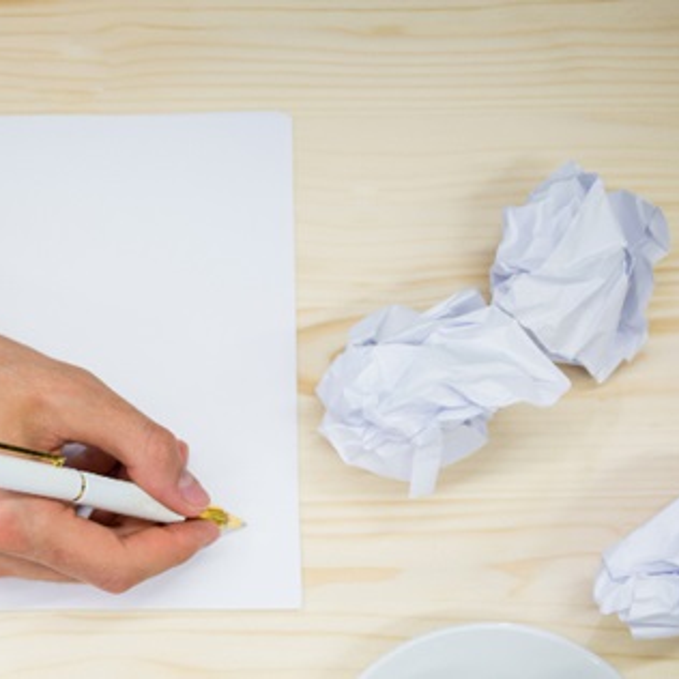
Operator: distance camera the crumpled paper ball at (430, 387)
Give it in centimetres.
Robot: Around 93.1 centimetres.
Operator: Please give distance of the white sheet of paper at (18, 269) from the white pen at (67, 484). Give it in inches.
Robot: Around 5.4 inches.
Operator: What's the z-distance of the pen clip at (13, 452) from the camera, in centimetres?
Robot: Around 86.9 centimetres.
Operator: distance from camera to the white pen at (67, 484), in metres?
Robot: Around 0.864 metres.
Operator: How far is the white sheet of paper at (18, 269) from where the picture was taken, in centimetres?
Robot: Around 97.0 centimetres.
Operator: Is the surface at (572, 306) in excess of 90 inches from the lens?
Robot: No.
